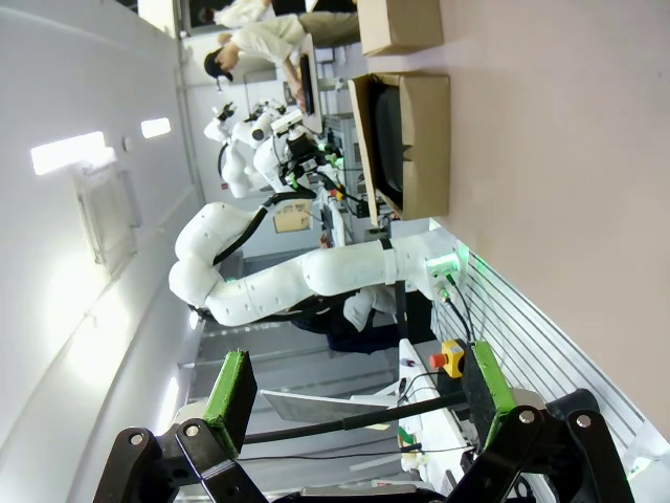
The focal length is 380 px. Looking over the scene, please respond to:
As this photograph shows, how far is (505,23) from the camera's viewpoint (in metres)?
0.361

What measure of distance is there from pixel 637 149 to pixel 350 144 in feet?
7.131

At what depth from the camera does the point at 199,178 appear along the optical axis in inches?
217.81

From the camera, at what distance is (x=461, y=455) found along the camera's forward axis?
0.805 m

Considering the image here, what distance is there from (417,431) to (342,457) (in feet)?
7.524

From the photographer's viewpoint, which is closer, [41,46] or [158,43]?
[41,46]

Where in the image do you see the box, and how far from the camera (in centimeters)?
(408,141), 57.4 centimeters

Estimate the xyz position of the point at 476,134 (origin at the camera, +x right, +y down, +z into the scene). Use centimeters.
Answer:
(20.1, -17.6, 50.0)

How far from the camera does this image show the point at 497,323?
78.4 cm

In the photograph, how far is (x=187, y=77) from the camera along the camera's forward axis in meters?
4.885

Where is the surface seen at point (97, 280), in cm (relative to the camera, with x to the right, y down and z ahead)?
(-177.8, 16.3, 248.5)

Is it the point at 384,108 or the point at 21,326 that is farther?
the point at 21,326

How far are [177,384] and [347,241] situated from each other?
2536 mm

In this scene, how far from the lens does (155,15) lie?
4.006 meters

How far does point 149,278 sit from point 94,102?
1.771 meters

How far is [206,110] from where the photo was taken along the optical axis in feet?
16.843

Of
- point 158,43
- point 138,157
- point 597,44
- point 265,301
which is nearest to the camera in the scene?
point 597,44

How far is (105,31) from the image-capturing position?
2568mm
